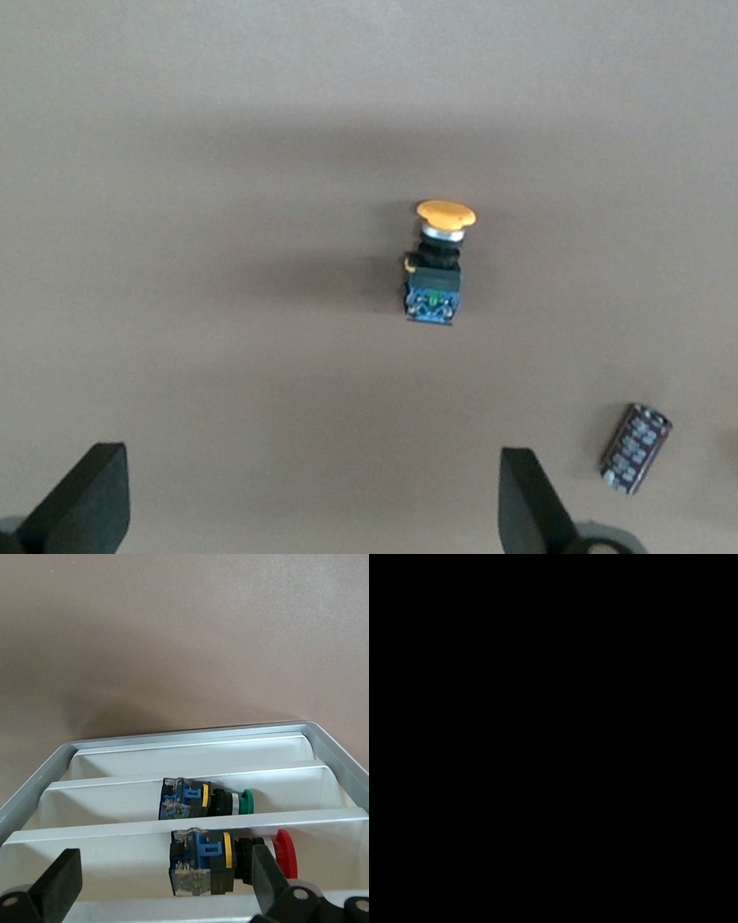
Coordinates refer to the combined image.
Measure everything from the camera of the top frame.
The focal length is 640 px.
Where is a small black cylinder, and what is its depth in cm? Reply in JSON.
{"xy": [633, 447], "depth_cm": 47.0}
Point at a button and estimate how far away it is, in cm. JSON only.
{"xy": [440, 268], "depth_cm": 43.1}
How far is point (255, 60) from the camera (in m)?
0.42
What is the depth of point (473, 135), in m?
0.43
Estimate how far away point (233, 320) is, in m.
0.46
